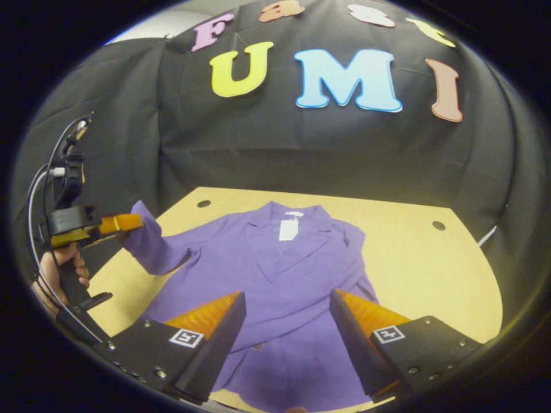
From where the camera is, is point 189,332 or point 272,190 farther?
point 272,190

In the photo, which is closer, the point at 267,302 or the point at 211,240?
the point at 267,302

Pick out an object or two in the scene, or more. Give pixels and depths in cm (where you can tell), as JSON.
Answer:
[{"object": "pale wooden bench", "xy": [422, 269], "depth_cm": 29.3}, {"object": "sleeve", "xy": [158, 252]}, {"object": "blazer", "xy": [285, 287], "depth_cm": 31.2}, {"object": "white tag", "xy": [288, 229], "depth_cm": 47.8}]

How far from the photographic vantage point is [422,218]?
1.503 ft

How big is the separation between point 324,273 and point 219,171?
0.66 metres

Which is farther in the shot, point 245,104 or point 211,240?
point 245,104

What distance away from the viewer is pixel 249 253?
1.339 feet

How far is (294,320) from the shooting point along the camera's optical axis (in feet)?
0.77

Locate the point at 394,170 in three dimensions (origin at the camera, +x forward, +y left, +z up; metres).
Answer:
(0.520, -0.401, 0.142)

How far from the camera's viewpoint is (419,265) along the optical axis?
0.31m

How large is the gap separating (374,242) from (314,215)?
186 millimetres

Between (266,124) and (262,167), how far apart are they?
0.19 m

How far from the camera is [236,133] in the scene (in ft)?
2.22

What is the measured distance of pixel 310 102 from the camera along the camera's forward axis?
0.52 meters

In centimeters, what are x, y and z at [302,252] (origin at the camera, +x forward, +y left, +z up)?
(39.8, -6.1, -11.6)

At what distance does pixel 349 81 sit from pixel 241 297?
66.1cm

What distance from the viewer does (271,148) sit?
25.86 inches

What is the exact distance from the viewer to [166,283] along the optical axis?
1.027 ft
